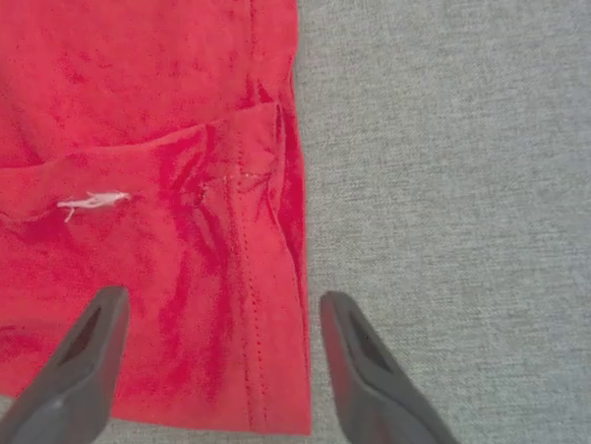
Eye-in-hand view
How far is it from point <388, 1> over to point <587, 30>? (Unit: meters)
0.066 meters
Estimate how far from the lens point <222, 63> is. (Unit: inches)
7.3 inches
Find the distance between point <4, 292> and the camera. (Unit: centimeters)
16.0 centimeters
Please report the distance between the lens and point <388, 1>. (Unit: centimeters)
19.1 centimeters
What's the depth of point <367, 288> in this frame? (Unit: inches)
6.3 inches
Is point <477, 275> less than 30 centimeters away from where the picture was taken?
yes
